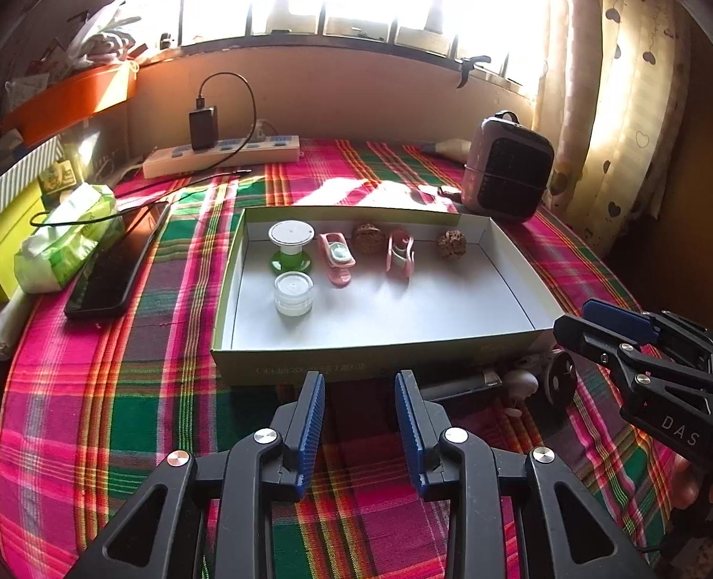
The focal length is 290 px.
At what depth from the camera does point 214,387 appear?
15.2cm

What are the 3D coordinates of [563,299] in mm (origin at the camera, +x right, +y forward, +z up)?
(222, 259, -8)

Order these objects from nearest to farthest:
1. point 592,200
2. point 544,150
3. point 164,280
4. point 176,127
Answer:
1. point 164,280
2. point 544,150
3. point 176,127
4. point 592,200

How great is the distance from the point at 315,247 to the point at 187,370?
0.481 feet

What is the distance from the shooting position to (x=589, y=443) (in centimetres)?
14.3

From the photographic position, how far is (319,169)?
0.39 metres

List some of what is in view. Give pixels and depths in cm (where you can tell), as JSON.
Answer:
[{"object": "small clear jar", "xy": [294, 292]}, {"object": "power strip", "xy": [221, 154], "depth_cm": 36.6}, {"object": "pink clip", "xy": [335, 259], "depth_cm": 21.1}, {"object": "white-topped green spool", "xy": [290, 248], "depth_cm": 21.1}, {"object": "walnut", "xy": [367, 237], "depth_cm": 24.0}]

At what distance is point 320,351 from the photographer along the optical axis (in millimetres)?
139

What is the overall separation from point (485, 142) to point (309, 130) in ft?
1.19

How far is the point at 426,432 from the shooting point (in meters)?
0.08

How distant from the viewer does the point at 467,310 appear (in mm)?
222

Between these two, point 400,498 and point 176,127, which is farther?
point 176,127

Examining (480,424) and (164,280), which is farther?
(164,280)

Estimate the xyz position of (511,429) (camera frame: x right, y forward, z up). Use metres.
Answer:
(0.099, 0.153, -0.088)

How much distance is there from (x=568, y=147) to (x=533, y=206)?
22.3 centimetres

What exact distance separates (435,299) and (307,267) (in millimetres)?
104

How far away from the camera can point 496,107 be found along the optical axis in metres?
0.53

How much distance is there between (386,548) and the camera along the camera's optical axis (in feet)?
0.33
